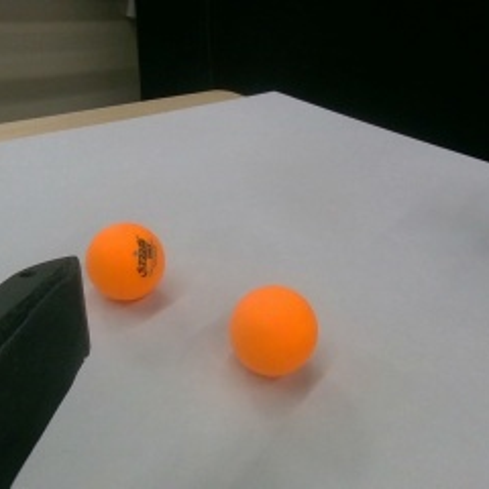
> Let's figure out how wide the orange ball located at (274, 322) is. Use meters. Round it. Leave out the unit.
0.04
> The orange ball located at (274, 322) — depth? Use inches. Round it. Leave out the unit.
7
